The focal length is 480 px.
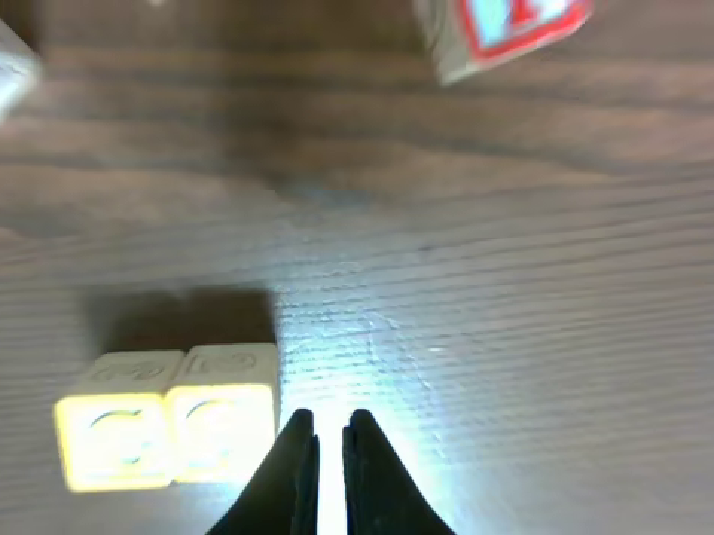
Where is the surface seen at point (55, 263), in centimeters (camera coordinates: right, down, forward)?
(-9.6, -0.1, 14.7)

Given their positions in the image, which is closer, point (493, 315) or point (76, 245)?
point (76, 245)

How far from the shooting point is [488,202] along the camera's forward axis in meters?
0.16

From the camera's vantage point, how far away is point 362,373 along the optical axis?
0.17 m

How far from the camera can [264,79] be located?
141mm

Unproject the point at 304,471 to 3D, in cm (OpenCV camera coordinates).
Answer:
(-0.8, 3.2, 7.5)

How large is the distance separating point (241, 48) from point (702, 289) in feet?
0.56

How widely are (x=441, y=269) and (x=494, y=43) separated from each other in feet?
0.23

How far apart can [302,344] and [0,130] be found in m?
0.11

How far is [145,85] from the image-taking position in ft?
0.45

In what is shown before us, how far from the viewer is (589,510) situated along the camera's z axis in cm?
19.0

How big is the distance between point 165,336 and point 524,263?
0.12 meters

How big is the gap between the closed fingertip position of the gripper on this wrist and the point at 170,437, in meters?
0.06

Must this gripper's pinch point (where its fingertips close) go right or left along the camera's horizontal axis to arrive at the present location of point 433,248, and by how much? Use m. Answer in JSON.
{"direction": "right", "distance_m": 0.032}

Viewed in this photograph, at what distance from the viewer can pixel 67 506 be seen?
167 millimetres

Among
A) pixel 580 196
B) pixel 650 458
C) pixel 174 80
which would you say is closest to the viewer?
pixel 174 80

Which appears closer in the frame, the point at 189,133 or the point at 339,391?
the point at 189,133

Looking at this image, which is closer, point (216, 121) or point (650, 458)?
point (216, 121)

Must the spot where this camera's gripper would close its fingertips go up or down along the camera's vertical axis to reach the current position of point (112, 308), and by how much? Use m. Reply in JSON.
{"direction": "up", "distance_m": 0.020}

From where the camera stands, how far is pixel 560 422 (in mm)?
179

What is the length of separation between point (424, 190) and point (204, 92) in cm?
7.3

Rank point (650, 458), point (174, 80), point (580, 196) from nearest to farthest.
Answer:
point (174, 80) < point (580, 196) < point (650, 458)

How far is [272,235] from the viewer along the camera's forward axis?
0.499 ft

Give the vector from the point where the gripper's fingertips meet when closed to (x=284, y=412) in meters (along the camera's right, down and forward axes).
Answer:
(-0.018, 0.017, 0.072)

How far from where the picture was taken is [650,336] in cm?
17.5

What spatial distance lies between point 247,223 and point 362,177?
1.52 inches

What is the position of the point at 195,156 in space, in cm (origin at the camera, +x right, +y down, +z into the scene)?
(-4.9, -3.4, 14.4)
